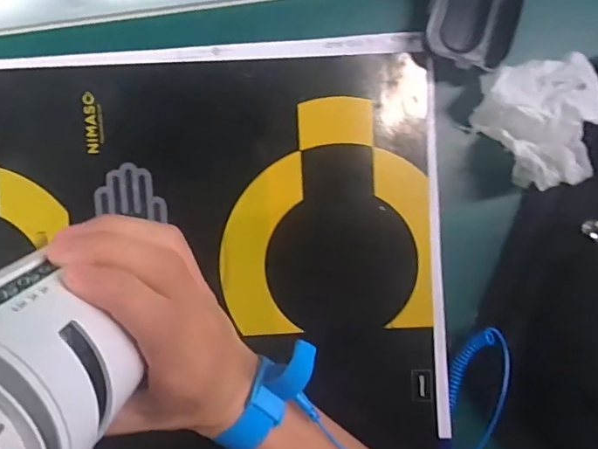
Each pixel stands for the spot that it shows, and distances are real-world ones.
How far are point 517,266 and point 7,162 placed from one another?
32.5 cm

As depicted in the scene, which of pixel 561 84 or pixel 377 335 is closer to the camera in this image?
pixel 561 84

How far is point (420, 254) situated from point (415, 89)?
3.97 inches

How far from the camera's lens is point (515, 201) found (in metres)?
0.31

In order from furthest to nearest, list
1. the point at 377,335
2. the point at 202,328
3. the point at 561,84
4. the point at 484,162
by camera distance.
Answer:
the point at 377,335 > the point at 484,162 > the point at 561,84 > the point at 202,328

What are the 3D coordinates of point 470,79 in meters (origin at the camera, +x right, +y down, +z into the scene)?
(0.104, -0.089, 0.301)

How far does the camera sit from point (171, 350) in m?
0.20

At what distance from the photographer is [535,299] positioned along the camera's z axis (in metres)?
0.30

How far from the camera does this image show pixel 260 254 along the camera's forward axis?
30.3 centimetres

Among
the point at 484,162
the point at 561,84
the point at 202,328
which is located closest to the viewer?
the point at 202,328

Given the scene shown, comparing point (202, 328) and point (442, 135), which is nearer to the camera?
point (202, 328)

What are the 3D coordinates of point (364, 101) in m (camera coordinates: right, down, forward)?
(0.039, -0.073, 0.293)

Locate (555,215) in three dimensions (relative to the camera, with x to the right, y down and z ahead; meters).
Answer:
(0.153, -0.005, 0.300)

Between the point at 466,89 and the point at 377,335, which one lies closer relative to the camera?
the point at 466,89

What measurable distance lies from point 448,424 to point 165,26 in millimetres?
307

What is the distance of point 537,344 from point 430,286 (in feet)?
0.24

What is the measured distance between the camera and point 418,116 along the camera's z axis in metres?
0.30

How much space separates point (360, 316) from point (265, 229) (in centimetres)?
10.5

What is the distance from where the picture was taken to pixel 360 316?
0.35m

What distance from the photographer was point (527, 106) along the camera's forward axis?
0.905 ft

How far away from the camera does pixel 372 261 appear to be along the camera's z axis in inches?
13.57

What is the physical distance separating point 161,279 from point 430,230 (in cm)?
18.0

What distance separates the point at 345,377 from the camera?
36.1 centimetres
